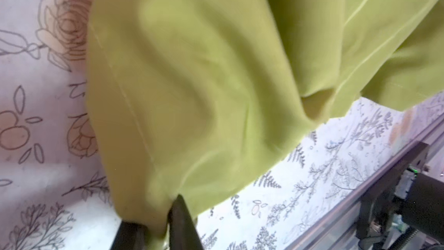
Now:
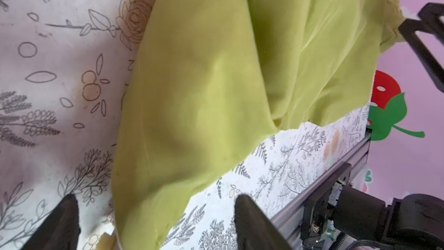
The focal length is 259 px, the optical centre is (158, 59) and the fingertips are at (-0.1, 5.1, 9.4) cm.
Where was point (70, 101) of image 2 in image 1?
out of view
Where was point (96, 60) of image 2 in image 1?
[13, 95]
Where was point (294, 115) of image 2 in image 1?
[339, 98]
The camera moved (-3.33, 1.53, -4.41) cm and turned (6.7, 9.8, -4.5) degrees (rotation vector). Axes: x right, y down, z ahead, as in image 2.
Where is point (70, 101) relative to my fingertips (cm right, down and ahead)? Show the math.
Same point in image 1: out of view, so can't triangulate
Estimated depth: about 11.2 cm
Right of the camera = (x - centre x) * depth / focal length = (70 - 158) * 11.2 / 259 = -3.8 cm
Down from the camera = (y - centre y) * depth / focal length = (101 - 59) * 11.2 / 259 = 1.8 cm
Offset = (right, down, depth) - fingertips = (-3.8, 1.8, 11.2) - (-0.1, 5.1, 9.4) = (-3.7, -3.3, 1.8) cm
If I closed now, would that point be between the fingertips? no
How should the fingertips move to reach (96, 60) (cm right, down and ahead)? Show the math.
Same point in image 1: (13, 95)
Lens distortion: small
Without the rotation = (13, 95) rotated by (-6.7, -9.8, 4.5) degrees = (-61, 118)
Parallax in x = -61 - 96 = -157 px
Pixels from centre = -61 - 158 = -219 px
Depth = (focal length * move right - pixels from centre * move ahead) / parallax = (259 * (-3.33) - (-219) * (-4.41)) / (-157) = (-862.47 - 965.79) / (-157) = -1828.26 / (-157) = 11.6 cm
Right of the camera = (x - centre x) * depth / focal length = (96 - 158) * 11.6 / 259 = -2.8 cm
Down from the camera = (y - centre y) * depth / focal length = (60 - 59) * 11.6 / 259 = 0.0 cm
Offset = (right, down, depth) - fingertips = (-2.8, 0.0, 11.6) - (-0.1, 5.1, 9.4) = (-2.7, -5.1, 2.2) cm
If I closed now, would that point be between the fingertips? no
